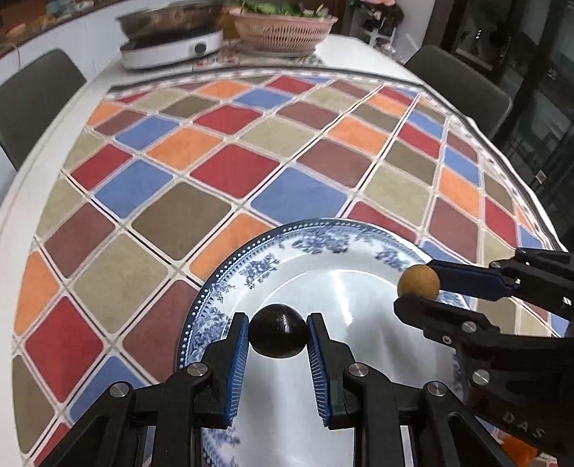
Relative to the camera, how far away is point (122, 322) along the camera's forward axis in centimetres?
15.2

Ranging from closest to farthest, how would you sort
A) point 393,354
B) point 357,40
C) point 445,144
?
point 393,354, point 445,144, point 357,40

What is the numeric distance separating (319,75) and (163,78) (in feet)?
0.980

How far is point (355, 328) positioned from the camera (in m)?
0.167

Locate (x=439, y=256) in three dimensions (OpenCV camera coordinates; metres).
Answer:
(0.142, 0.019, 0.216)

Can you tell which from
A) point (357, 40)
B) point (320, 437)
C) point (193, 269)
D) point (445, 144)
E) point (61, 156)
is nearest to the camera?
point (320, 437)

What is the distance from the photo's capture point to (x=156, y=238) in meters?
0.196

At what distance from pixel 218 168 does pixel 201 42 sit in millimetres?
379

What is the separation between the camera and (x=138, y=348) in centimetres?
14.4

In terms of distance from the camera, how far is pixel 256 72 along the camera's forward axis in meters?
0.422

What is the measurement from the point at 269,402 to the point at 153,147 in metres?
0.280

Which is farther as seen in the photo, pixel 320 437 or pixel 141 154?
pixel 141 154

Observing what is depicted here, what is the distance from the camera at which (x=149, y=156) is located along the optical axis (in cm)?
25.6

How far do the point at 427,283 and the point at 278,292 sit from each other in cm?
9.7

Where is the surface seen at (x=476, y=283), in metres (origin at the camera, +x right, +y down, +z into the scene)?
(0.106, 0.025, 0.117)

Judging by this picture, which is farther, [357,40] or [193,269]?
[357,40]

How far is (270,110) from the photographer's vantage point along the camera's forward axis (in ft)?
1.081

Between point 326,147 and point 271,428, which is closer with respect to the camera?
point 271,428

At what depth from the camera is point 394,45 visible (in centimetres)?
146.2

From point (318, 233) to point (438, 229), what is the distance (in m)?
0.134

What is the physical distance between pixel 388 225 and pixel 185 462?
0.230m

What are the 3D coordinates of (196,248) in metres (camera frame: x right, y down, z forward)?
(-0.069, 0.011, 0.195)

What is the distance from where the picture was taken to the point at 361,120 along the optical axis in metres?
0.342
